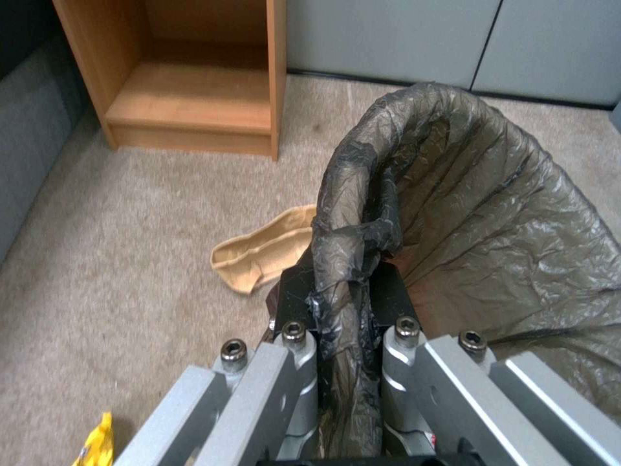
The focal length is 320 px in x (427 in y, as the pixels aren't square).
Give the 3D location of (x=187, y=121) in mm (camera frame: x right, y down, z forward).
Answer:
(-274, -193, 706)

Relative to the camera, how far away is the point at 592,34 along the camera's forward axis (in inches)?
33.02

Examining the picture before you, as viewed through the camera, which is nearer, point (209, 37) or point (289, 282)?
point (289, 282)

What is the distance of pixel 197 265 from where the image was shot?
1.953 feet

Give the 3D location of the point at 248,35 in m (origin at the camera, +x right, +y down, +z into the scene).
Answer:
(-0.172, -0.422, 0.883)

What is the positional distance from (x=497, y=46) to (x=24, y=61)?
112.5cm

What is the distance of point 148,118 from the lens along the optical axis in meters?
0.702

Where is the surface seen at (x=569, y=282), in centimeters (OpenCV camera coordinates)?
(15.0, 2.0, 18.0)

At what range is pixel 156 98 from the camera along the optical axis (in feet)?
2.433

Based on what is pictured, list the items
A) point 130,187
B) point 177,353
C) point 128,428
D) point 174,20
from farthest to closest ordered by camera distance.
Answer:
point 174,20 → point 130,187 → point 177,353 → point 128,428

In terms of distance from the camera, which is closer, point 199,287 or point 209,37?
point 199,287

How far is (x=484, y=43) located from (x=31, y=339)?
44.80 inches

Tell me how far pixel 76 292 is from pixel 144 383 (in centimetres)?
19.6

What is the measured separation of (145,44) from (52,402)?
694 millimetres

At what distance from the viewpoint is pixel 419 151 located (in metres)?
0.169

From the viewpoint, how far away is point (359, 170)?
4.89 inches

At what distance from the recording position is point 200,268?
592mm

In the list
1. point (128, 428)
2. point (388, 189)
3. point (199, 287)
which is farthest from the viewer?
point (199, 287)

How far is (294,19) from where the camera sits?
87.3 cm

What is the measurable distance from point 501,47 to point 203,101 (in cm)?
81.5

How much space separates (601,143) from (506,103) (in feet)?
0.836

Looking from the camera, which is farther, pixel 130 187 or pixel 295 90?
pixel 295 90

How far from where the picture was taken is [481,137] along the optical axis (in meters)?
0.173
